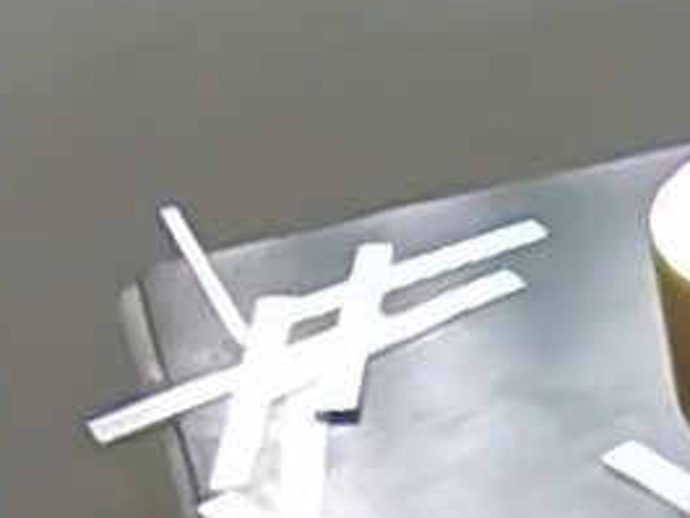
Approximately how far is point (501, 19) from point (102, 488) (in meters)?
0.428

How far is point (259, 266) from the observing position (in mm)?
736

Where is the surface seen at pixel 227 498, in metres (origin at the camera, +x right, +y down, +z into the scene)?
(-0.036, 0.073, 0.612)

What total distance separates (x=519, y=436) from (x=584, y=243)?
119 mm

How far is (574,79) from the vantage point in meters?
1.471

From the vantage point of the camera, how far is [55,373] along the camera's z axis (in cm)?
120.1

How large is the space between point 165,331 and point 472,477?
6.61 inches

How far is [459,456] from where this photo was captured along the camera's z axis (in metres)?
0.634

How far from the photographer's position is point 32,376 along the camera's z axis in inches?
47.28

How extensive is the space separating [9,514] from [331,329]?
60.3cm

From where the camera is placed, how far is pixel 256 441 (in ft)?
2.086

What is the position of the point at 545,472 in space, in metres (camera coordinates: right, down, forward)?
(0.063, 0.067, 0.621)

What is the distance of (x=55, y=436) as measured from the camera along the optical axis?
48.26 inches

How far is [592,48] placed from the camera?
4.803 ft

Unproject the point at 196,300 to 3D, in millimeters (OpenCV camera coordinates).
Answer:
(-54, 15, 735)

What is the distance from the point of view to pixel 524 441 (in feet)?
2.087
